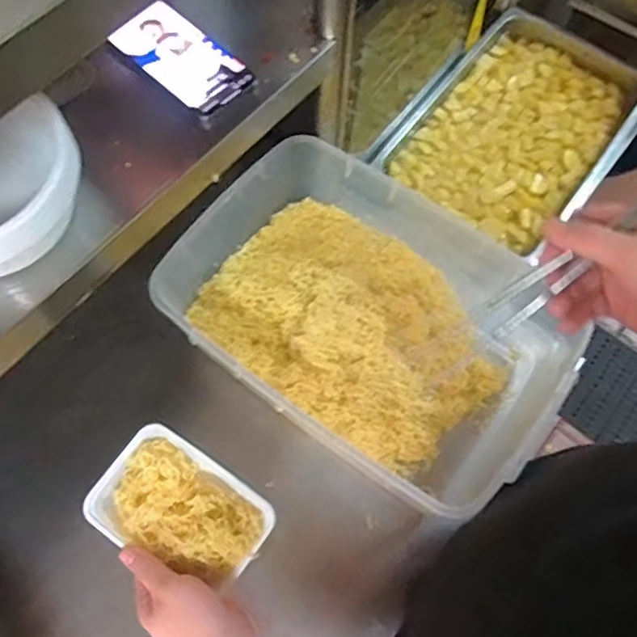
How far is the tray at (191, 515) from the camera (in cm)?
58.9
